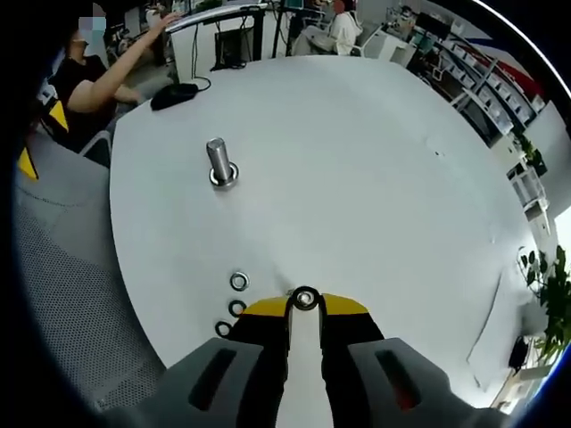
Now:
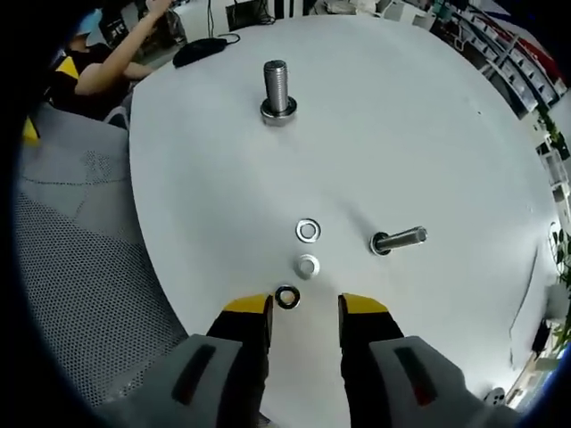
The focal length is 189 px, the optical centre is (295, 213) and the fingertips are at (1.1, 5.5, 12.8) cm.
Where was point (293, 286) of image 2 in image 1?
[228, 322]
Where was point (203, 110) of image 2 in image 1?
[168, 165]
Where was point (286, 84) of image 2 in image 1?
[228, 157]
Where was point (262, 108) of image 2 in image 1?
[210, 174]
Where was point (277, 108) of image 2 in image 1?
[221, 177]
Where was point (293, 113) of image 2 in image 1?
[236, 180]
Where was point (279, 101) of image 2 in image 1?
[222, 171]
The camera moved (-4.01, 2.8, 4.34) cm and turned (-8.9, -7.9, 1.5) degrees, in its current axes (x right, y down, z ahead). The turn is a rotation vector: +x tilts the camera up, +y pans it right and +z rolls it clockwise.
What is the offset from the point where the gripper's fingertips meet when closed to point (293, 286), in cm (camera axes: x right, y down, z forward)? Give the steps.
Match in image 1: (228, 322)
Lens distortion: too large to triangulate
Depth: about 13.7 cm
Right of the camera: about -0.2 cm
Down from the camera: about 5.6 cm
Offset = (right, down, depth) - fingertips = (-0.2, 5.6, 13.7) - (1.1, 5.5, 12.8) = (-1.3, 0.1, 0.9) cm
Between the fingers? maybe
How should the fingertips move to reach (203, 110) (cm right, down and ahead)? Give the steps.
Match in image 1: (168, 165)
Lens distortion: too large to triangulate
Depth: about 18.6 cm
Right of the camera: about -11.2 cm
Down from the camera: about -12.6 cm
Offset = (right, down, depth) - fingertips = (-11.2, -12.6, 18.6) - (1.1, 5.5, 12.8) = (-12.3, -18.1, 5.8) cm
Between the fingers? no
